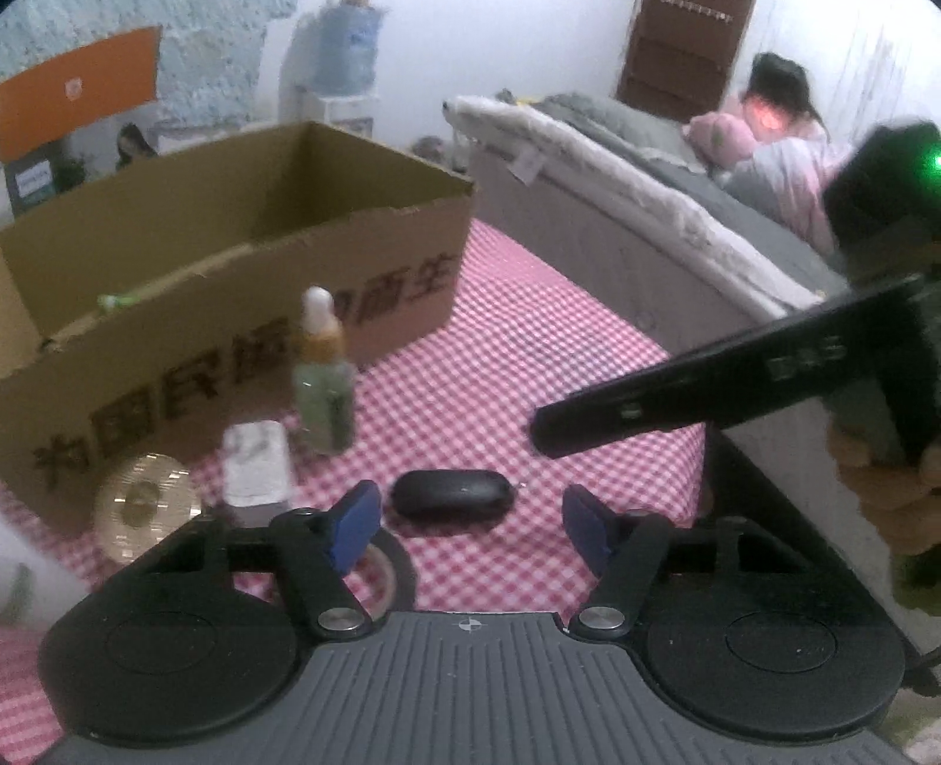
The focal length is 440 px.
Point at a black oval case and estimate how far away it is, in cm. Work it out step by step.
Location: (450, 494)
Opposite edges: (391, 496), (514, 496)
Apparent size = 514 - 391 = 123 px
True size: about 6.2 cm
Distance = focal length * true size / apparent size = 440 * 6.2 / 123 = 22.2 cm
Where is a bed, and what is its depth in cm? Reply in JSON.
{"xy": [647, 193], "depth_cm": 52.8}
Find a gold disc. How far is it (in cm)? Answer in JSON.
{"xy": [144, 506], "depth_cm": 14.4}
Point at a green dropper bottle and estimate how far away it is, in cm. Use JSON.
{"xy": [324, 376], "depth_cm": 19.4}
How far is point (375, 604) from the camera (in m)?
0.175
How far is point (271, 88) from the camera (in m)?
1.308
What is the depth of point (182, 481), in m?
0.157
